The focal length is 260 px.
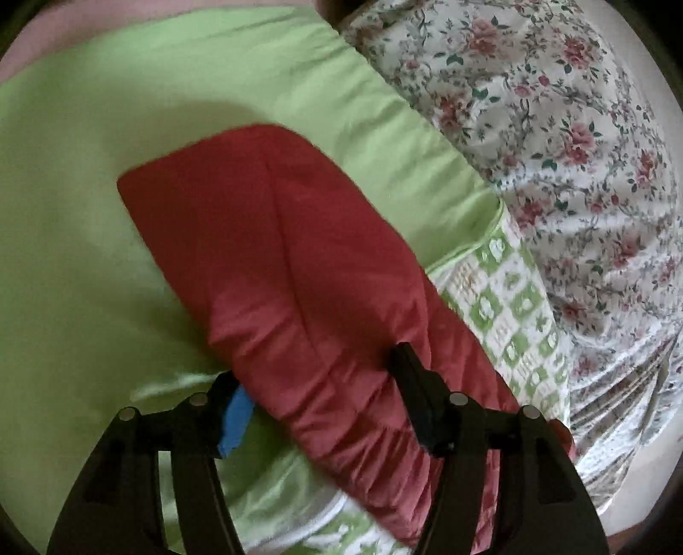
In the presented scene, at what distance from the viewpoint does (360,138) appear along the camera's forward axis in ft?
0.674

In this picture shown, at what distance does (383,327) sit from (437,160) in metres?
0.197

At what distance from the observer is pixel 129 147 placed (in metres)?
0.100

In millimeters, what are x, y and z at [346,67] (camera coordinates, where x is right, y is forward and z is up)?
(18, 202, 213)

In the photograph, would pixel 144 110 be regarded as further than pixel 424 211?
No

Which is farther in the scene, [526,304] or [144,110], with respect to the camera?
[526,304]

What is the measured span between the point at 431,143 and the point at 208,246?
0.770 feet

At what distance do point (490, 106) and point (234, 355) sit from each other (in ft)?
0.986

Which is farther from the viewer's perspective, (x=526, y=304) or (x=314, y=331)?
(x=526, y=304)

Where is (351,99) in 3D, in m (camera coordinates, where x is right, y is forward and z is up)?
(0.021, 0.204, 0.168)

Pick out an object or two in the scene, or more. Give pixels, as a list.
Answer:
- plain green sheet [77, 213]

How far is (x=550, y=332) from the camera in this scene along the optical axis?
0.805ft

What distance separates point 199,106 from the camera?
0.131 meters

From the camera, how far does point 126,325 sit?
79 mm

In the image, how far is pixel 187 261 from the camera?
8.9 centimetres

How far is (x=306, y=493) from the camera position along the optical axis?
8.6 cm

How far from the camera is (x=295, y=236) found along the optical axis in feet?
0.348

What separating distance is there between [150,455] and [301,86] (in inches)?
10.20
